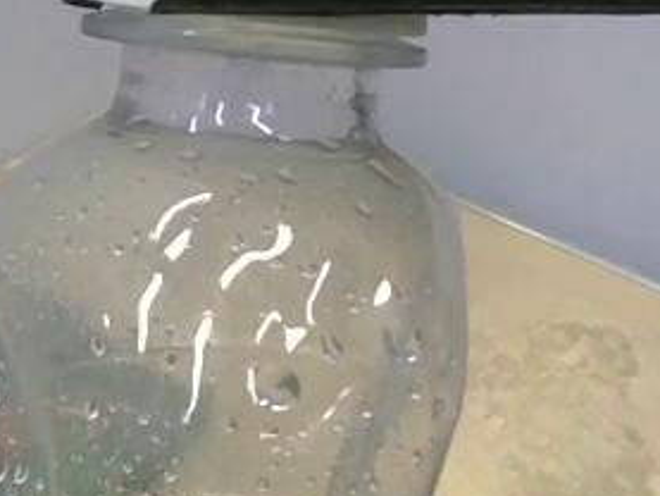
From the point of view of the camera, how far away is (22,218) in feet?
0.290

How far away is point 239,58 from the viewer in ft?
0.280

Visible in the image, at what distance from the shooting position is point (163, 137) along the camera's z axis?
0.288 ft

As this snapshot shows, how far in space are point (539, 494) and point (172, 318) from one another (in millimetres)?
624

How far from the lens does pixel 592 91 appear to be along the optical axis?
0.878 m

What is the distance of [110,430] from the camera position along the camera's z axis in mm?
82

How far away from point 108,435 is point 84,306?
1.1 cm

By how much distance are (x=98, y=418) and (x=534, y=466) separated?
637mm

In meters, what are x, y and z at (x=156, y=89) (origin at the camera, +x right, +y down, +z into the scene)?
(-0.015, -0.013, 0.088)

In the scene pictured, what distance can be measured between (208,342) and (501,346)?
71.6 cm

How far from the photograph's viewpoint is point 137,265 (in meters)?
0.083

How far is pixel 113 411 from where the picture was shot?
0.082m

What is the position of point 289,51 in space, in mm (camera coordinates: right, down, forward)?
(-4, -16, 85)

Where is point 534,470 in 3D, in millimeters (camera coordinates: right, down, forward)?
(134, 148, 683)

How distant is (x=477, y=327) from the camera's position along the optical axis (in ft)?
2.605

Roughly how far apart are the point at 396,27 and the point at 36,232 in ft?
0.114

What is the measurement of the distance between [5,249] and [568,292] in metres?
0.790

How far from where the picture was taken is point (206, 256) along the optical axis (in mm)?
83
